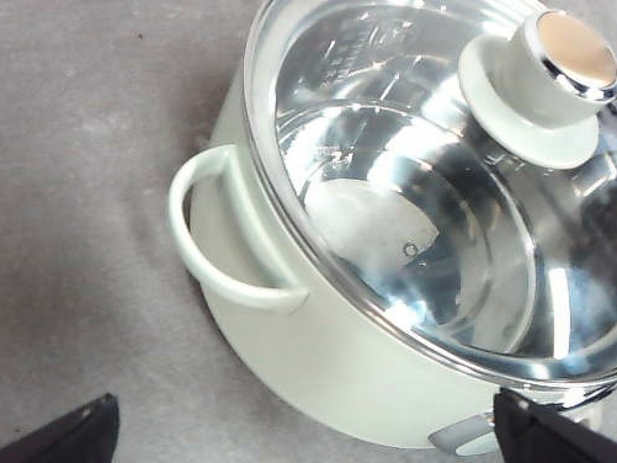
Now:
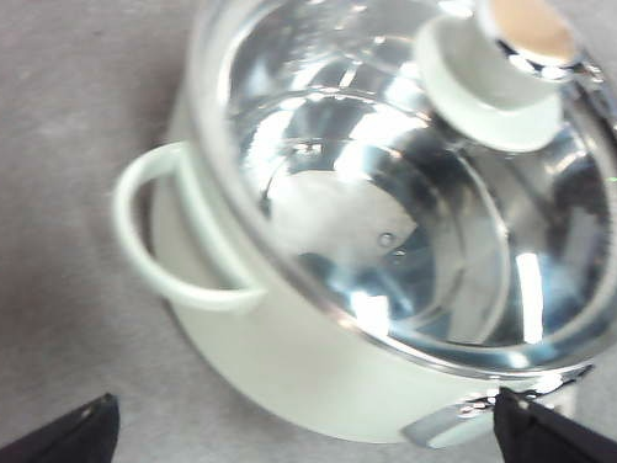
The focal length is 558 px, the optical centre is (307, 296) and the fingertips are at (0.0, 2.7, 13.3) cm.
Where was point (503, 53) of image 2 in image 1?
[549, 72]
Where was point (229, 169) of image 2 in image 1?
[279, 169]
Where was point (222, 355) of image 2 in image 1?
[256, 353]
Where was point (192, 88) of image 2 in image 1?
[247, 90]
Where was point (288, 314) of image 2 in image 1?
[329, 314]
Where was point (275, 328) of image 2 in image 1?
[314, 327]
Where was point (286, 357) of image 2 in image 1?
[322, 357]
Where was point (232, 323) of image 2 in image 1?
[271, 321]
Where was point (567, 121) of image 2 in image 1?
[600, 142]
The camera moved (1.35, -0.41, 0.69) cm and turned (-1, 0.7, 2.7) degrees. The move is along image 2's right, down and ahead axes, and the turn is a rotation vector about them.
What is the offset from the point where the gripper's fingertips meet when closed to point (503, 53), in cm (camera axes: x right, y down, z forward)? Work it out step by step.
In image 1: (549, 72)
Lens distortion: small
Corrected for the turn = (549, 72) rotated by (1, -0.7, -2.7) degrees = (532, 51)
Disparity in x = 532 - 503 = 29 px
Pixels from centre = 532 - 307 = 225 px
Depth = (focal length * move right - pixels from centre * move ahead) / disparity = (558 * 1.35 - 225 * 0.69) / 29 = (753.3 - 155.25) / 29 = 598.05 / 29 = 20.6 cm
Right of the camera = (x - centre x) * depth / focal length = (503 - 307) * 20.6 / 558 = 7.2 cm
Down from the camera = (y - centre y) * depth / focal length = (53 - 296) * 20.6 / 558 = -9.0 cm
Offset = (right, down, depth) - fingertips = (7.2, -9.0, 20.6) - (0.0, 2.7, 13.3) = (7.2, -11.7, 7.3) cm
Would closing now pinch that exact spot? no
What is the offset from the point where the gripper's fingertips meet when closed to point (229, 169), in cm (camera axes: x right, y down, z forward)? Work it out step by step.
In image 1: (279, 169)
Lens distortion: small
Corrected for the turn = (279, 169) rotated by (1, -0.7, -2.7) degrees = (266, 160)
Disparity in x = 266 - 229 = 37 px
Pixels from centre = 266 - 307 = -41 px
Depth = (focal length * move right - pixels from centre * move ahead) / disparity = (558 * 1.35 - (-41) * 0.69) / 37 = (753.3 - (-28.29)) / 37 = 781.59 / 37 = 21.1 cm
Right of the camera = (x - centre x) * depth / focal length = (229 - 307) * 21.1 / 558 = -2.9 cm
Down from the camera = (y - centre y) * depth / focal length = (169 - 296) * 21.1 / 558 = -4.8 cm
Offset = (right, down, depth) - fingertips = (-2.9, -4.8, 21.1) - (0.0, 2.7, 13.3) = (-2.9, -7.5, 7.8) cm
Would closing now pinch that exact spot? no
